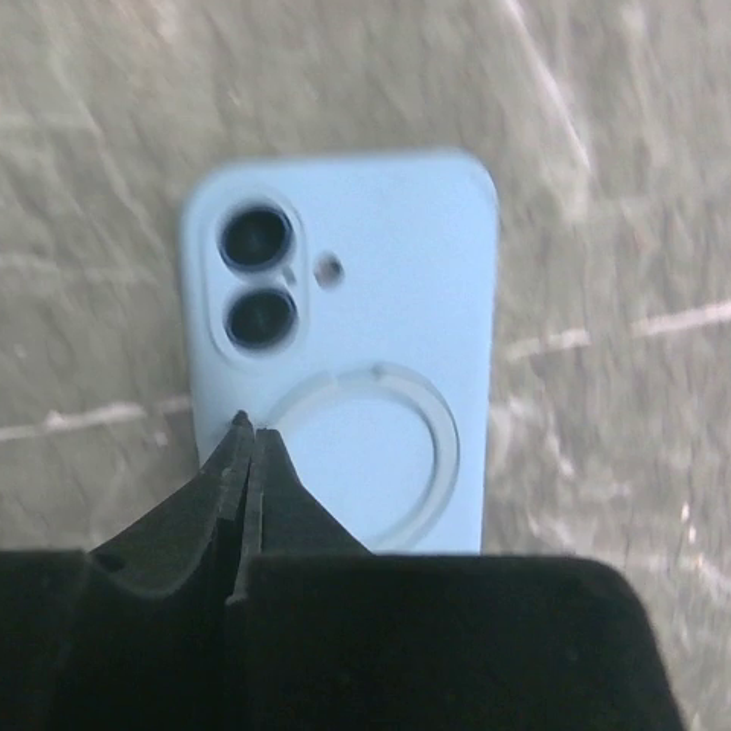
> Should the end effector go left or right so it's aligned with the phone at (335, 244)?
right
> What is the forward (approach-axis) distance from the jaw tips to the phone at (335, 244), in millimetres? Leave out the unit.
37
